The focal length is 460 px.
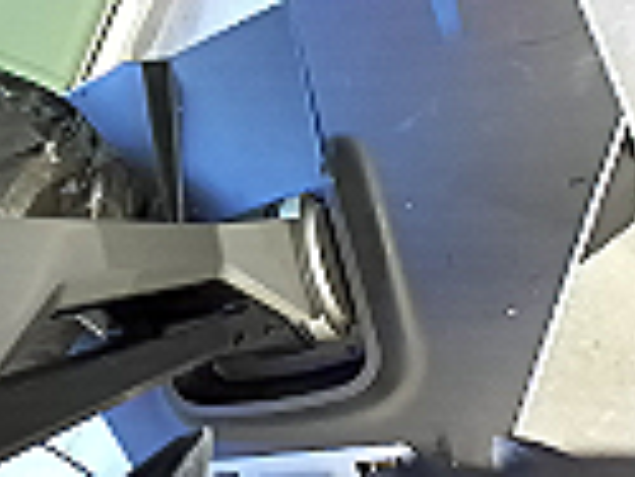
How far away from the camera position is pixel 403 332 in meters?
0.385

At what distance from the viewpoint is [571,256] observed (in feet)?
1.162

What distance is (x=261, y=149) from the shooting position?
47.1cm

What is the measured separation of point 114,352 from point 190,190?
337mm

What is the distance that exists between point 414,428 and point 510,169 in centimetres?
22.2

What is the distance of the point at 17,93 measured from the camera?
1.185ft

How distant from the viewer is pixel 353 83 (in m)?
0.419

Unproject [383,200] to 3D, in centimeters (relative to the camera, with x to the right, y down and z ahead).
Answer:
(5.6, -3.3, 40.0)

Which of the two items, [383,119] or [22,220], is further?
[383,119]

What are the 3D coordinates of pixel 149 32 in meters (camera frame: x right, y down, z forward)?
(-0.306, -0.377, 0.821)

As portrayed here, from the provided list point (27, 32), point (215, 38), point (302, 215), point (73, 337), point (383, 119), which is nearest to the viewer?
point (73, 337)

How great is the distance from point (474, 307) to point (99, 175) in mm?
331

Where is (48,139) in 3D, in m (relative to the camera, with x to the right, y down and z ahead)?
(-0.215, -0.080, 0.355)

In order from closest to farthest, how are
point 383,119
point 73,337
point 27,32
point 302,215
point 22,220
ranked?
point 22,220
point 73,337
point 302,215
point 383,119
point 27,32

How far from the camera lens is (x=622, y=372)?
597 mm

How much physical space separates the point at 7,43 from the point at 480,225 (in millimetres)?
810

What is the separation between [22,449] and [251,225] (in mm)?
178

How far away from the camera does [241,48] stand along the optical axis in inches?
19.16

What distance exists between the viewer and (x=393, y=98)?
1.334 feet

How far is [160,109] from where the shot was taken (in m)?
0.524

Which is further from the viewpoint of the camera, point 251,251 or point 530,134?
point 530,134

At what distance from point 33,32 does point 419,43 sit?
0.694 meters

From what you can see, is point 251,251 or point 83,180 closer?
point 251,251
